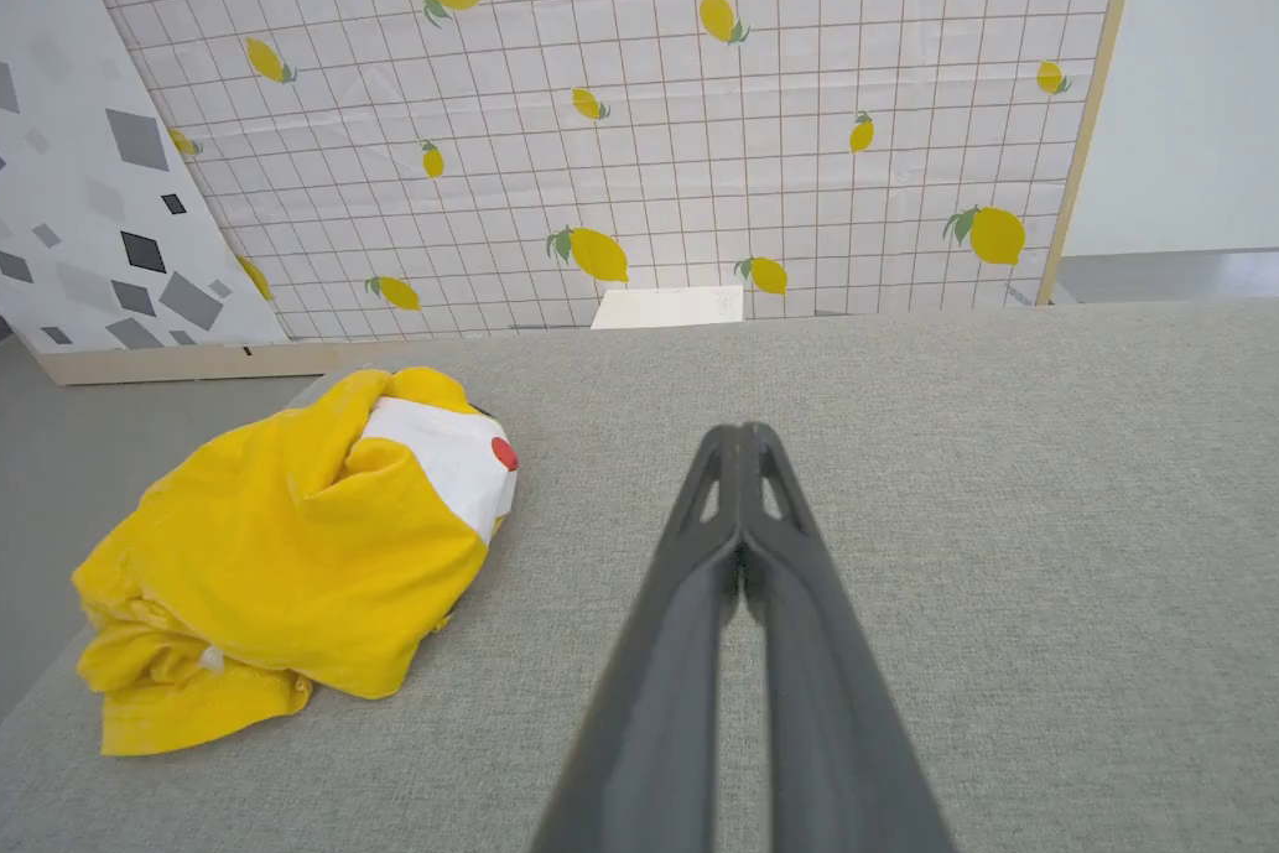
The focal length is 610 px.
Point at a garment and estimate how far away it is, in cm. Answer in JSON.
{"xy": [286, 557], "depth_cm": 22.4}
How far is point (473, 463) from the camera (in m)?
0.254
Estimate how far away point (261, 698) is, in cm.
22.2
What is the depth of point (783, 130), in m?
0.798
